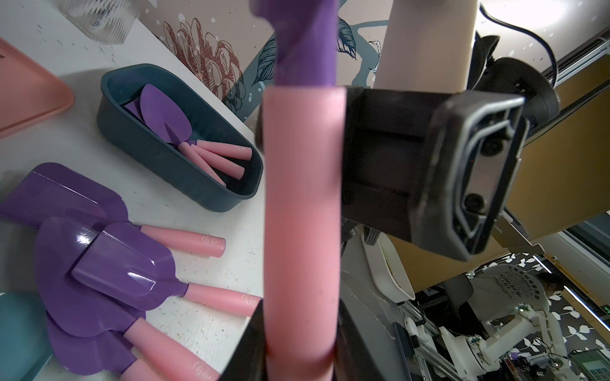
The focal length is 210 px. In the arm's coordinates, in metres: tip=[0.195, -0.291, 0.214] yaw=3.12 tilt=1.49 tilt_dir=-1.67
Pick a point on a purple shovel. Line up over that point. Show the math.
Purple shovel: at (83, 311)
Where the gripper would land: below the picture
Gap right in the picture ~ -0.070 m
Gap up in the picture ~ 0.041 m
Picture right, in the arm's axes = (cos(yaw), sin(yaw)) = (cos(3.12), sin(3.12)) = (-1.000, 0.022)
Picture up, in the arm's axes = (-sin(yaw), cos(yaw)) = (-0.022, -1.000)
Move = gap right * picture right + gap up * picture up = -0.070 * (-1.000, 0.022) + 0.041 * (-0.022, -1.000) = (0.069, -0.043) m
Target = tip + move = (0.195, -0.291) + (0.069, -0.043) = (0.264, -0.334) m
Length of the move = sqrt(0.069**2 + (-0.043)**2) = 0.081 m
Lined up before the move (within 0.02 m)? 0.081 >= 0.02, so no
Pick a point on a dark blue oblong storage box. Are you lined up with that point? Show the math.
Dark blue oblong storage box: at (124, 130)
Where the gripper would land: below the picture
Gap right in the picture ~ -0.161 m
Gap up in the picture ~ 0.210 m
Picture right, in the arm's axes = (cos(yaw), sin(yaw)) = (cos(3.12), sin(3.12)) = (-1.000, 0.022)
Picture up, in the arm's axes = (-sin(yaw), cos(yaw)) = (-0.022, -1.000)
Move = gap right * picture right + gap up * picture up = -0.161 * (-1.000, 0.022) + 0.210 * (-0.022, -1.000) = (0.156, -0.214) m
Target = tip + move = (0.195, -0.291) + (0.156, -0.214) = (0.351, -0.505) m
Length of the move = sqrt(0.156**2 + (-0.214)**2) = 0.265 m
Lined up (within 0.02 m)? 0.265 >= 0.02, so no
